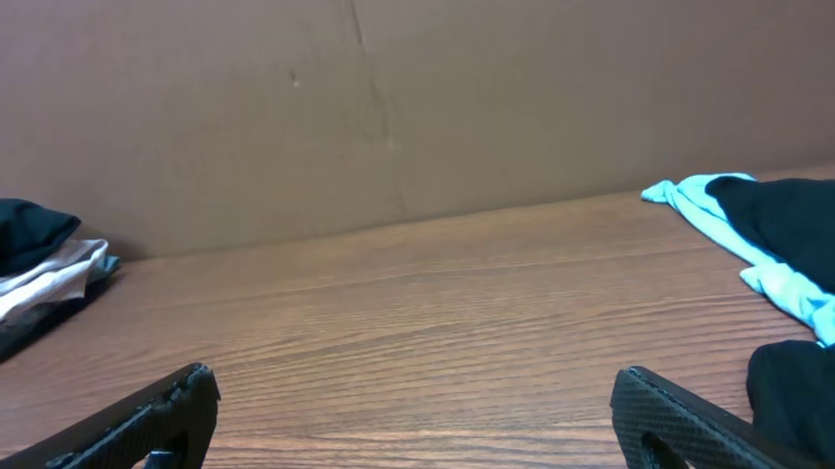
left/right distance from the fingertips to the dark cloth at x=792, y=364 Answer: Right: 23.8 centimeters
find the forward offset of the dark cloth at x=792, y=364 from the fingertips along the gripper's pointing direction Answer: 13.6 centimeters
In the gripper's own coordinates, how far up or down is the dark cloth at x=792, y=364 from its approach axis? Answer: Down: 11.4 centimeters
